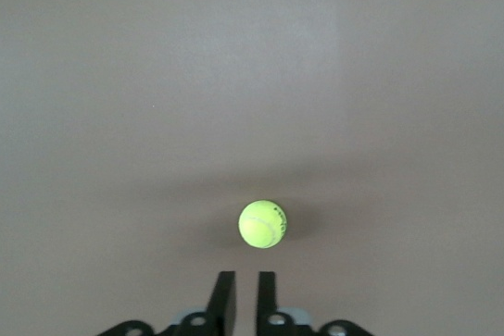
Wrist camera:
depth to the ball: 49 cm
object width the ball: 7 cm
